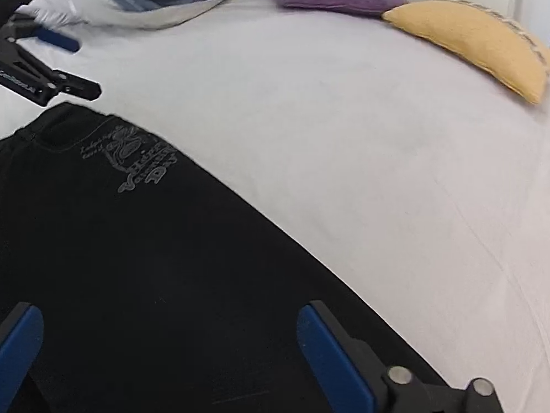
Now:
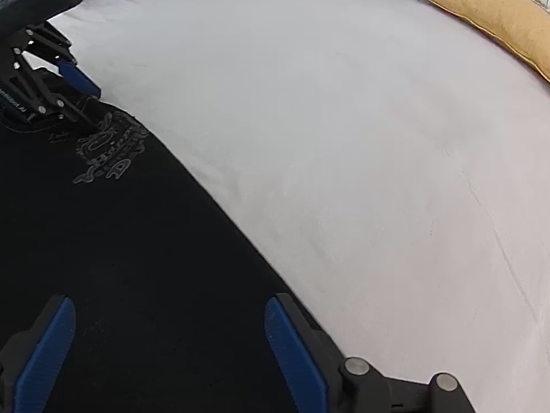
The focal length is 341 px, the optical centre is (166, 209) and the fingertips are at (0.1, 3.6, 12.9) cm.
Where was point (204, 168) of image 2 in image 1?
[223, 174]
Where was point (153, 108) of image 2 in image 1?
[170, 130]
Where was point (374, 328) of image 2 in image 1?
[370, 283]
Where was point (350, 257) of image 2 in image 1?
[346, 234]
